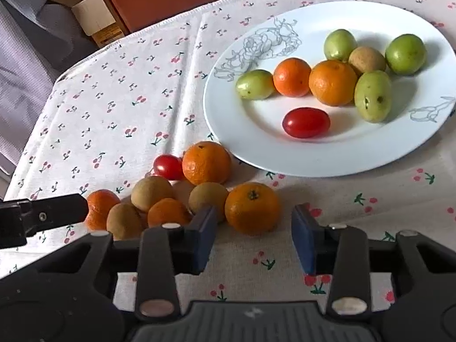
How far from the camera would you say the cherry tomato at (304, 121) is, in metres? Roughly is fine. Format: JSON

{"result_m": 0.21}

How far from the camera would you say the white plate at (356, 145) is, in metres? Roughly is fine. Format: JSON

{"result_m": 0.20}

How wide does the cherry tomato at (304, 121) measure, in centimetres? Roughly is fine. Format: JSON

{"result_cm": 2}

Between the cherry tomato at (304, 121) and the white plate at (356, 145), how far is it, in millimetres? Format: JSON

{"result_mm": 37}

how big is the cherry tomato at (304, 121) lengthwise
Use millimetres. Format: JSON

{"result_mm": 31}

